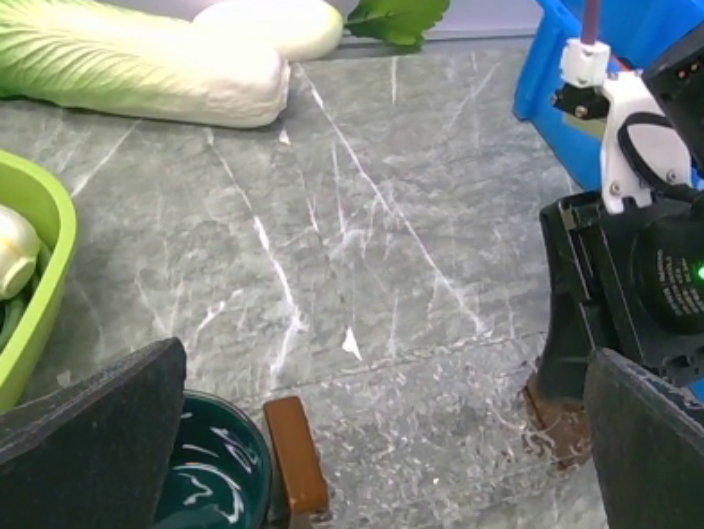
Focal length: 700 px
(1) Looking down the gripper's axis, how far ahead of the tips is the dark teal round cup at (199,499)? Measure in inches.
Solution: 2.7in
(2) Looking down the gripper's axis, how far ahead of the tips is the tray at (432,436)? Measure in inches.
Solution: 4.9in
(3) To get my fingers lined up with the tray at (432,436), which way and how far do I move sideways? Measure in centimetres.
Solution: Right: 1.8cm
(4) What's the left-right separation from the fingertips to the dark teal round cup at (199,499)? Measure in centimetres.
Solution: Left: 11.1cm
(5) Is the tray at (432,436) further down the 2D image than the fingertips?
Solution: Yes
